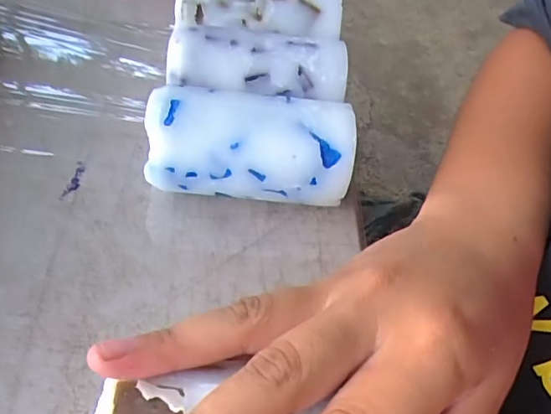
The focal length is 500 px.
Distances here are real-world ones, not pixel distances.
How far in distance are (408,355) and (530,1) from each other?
26.7 cm

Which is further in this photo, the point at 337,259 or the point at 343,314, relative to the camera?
the point at 337,259

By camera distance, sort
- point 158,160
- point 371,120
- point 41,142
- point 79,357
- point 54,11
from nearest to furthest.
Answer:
1. point 79,357
2. point 158,160
3. point 41,142
4. point 54,11
5. point 371,120

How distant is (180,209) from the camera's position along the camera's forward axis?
0.816 feet

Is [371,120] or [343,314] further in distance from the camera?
[371,120]

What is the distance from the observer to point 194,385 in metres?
0.15

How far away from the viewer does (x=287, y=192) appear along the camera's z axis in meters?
0.23

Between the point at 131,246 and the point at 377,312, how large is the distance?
127mm

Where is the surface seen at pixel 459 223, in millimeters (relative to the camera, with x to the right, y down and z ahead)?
(75, 7, 205)

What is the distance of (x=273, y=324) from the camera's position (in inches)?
6.26

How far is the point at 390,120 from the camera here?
137.7 cm

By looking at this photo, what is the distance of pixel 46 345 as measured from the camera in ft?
0.66

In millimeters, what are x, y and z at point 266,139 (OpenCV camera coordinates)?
(-4, -30, 219)

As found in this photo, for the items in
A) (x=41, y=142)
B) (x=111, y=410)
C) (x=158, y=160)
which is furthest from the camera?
(x=41, y=142)

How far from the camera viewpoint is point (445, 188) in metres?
0.22

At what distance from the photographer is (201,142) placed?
21.7 centimetres

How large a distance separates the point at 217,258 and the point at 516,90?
0.18 meters

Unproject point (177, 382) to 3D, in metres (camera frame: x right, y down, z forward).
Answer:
(-0.029, 0.053, 0.149)

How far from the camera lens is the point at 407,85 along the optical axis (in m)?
1.45

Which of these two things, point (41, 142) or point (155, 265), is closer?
point (155, 265)

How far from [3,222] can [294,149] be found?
0.462ft

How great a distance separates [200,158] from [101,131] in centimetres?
8.5

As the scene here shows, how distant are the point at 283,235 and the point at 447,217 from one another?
7.8cm
